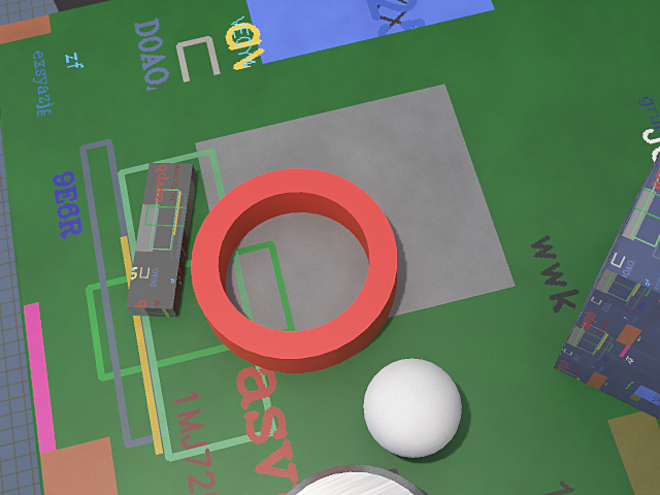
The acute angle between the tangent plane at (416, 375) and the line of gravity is 65 deg.
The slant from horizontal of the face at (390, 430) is 52 deg.
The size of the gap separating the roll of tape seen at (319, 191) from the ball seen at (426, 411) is 2.0 cm.
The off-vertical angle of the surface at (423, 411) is 68 deg.
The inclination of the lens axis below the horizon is 66 deg.
